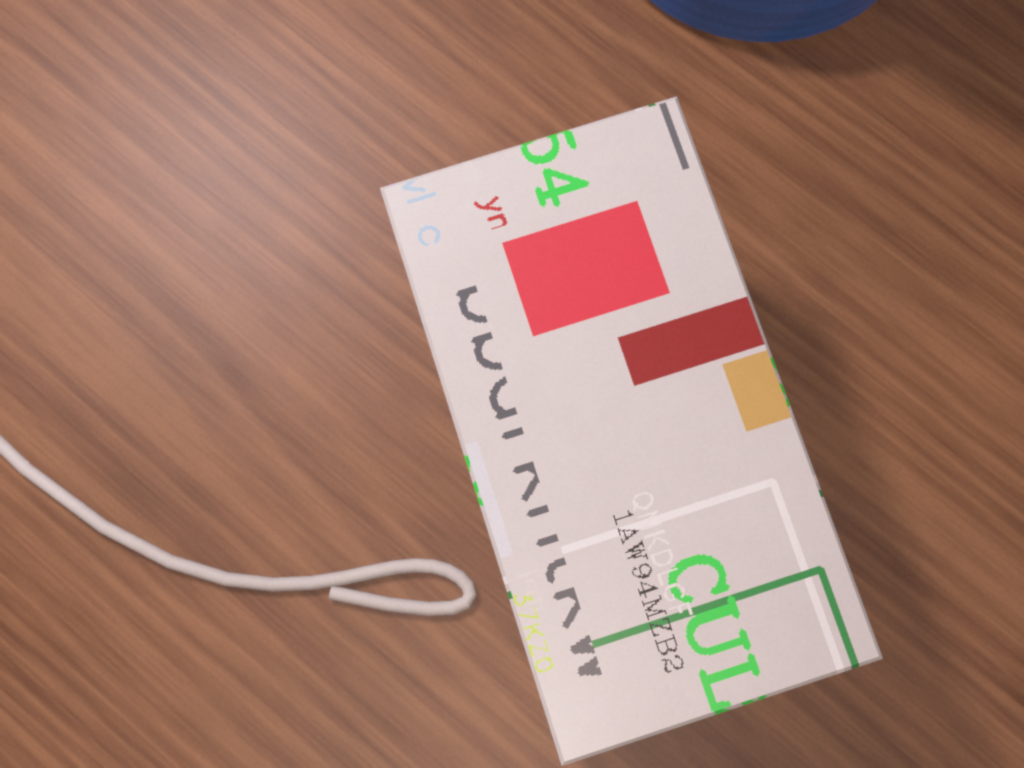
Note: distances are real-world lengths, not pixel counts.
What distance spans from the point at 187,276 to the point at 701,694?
0.185 metres

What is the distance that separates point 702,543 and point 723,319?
4.7cm

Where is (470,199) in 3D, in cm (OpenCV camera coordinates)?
(-0.9, -4.0, 23.2)

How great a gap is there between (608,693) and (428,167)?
16.4cm

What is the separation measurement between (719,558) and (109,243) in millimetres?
197

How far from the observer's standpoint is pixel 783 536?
0.220 metres

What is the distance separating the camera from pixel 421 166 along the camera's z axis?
313mm

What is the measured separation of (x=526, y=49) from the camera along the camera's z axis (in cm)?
31.8

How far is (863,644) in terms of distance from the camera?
216 millimetres

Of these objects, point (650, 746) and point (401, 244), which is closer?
point (401, 244)

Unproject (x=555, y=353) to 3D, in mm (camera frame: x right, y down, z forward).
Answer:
(9, -6, 226)

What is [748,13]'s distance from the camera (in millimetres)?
299

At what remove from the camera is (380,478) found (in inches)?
11.74

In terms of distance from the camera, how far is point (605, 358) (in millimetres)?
226

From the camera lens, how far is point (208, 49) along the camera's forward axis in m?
0.319

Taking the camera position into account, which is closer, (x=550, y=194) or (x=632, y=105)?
(x=550, y=194)

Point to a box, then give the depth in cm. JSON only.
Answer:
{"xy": [626, 431], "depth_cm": 22.4}

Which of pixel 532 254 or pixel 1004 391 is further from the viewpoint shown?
pixel 1004 391
